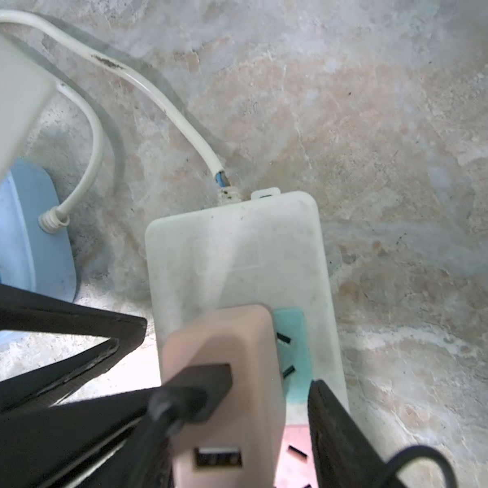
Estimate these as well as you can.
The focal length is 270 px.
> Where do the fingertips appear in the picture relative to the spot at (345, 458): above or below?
above
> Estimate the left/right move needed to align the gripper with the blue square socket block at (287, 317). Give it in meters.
right by 0.019 meters
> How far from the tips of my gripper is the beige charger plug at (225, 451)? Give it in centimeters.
2.8 centimeters
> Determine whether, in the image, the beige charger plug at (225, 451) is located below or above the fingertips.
below
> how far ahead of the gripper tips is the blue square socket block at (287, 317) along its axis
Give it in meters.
0.024 meters
